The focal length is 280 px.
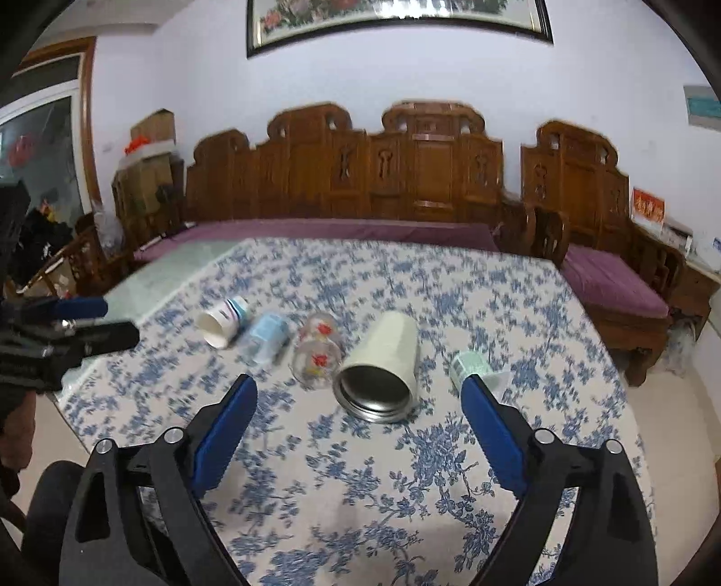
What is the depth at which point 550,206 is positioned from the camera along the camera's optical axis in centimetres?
107.8

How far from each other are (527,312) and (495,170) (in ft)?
3.248

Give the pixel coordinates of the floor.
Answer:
(690, 428)

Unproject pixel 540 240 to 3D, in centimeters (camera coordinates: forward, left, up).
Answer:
(83.1, -65.3, 22.9)

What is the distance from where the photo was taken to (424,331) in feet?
1.460

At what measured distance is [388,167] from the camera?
4.196ft

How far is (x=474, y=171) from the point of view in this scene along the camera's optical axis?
3.792 ft

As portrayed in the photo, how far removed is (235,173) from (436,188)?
126.0 cm

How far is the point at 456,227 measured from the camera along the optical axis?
1197 millimetres

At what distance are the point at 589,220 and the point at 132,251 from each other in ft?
8.892

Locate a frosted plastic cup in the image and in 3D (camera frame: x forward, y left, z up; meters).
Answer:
[266, 338], at (0.373, 0.130, -0.049)

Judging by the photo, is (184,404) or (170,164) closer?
(184,404)

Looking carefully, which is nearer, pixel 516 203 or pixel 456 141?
pixel 516 203

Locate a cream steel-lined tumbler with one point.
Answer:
[381, 368]

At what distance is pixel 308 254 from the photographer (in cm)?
74.0

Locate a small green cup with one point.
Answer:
(473, 368)

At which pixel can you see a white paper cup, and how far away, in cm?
(222, 321), 40.5 cm

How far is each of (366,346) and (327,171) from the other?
1.326 meters

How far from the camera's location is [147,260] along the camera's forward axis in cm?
122.4

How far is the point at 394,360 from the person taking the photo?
0.276 m

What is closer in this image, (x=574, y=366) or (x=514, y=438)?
(x=514, y=438)

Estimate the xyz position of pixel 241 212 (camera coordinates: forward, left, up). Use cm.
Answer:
(161.2, 75.8, 58.6)
